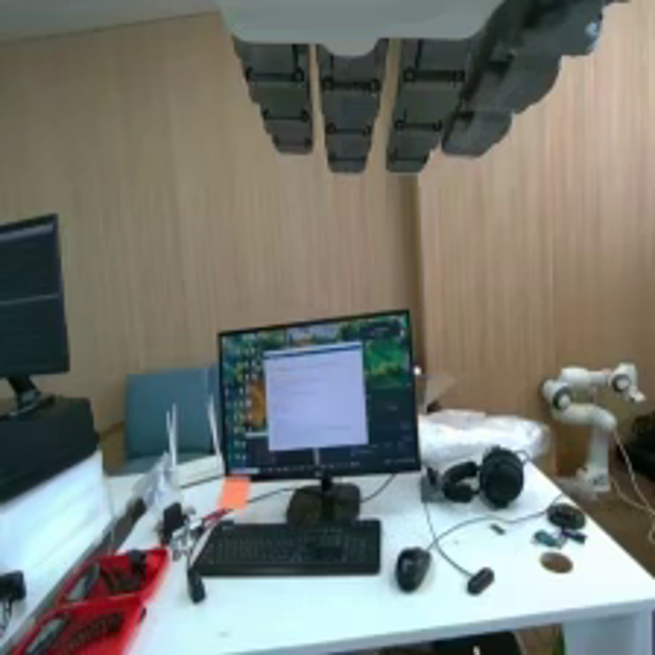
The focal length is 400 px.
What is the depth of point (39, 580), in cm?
101.1
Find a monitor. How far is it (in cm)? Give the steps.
Location: (326, 402)
Edges: (224, 422), (414, 409)
Apparent size = √((414 - 224)² + (422 - 409)²) = 190 px
Actual size ≈ 52.5 cm
Distance = focal length × actual size / apparent size = 400 × 52.5 / 190 = 110.5 cm
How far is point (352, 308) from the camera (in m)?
2.75
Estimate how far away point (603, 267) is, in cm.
264.8
